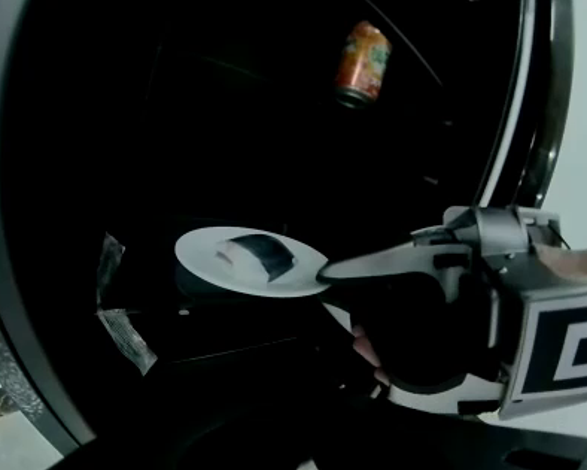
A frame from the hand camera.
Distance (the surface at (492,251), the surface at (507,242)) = 0.4 in
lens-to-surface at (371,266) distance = 5.6 in
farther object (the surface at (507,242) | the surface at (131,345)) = the surface at (131,345)
